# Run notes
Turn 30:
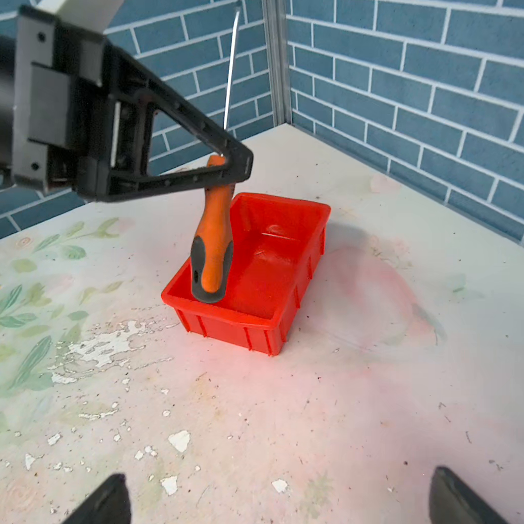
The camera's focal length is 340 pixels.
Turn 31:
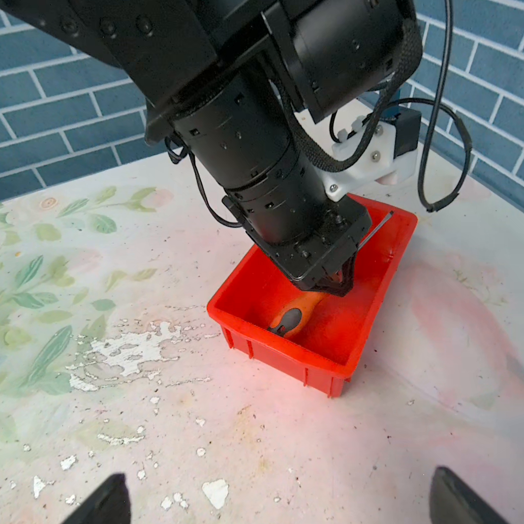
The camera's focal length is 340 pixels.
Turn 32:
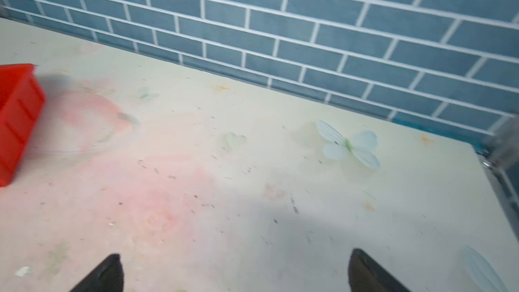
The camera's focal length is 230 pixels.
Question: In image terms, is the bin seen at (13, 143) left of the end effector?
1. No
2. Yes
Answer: 2.

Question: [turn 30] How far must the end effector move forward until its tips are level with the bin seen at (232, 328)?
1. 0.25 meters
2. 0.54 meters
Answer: 1.

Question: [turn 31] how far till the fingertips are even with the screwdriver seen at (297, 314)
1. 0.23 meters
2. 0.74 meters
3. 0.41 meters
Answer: 1.

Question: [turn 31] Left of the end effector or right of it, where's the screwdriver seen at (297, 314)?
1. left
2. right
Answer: 2.

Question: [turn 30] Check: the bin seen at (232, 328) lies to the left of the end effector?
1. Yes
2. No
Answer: 1.

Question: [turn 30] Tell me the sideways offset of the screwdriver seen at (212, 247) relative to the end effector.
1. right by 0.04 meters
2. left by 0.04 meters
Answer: 2.

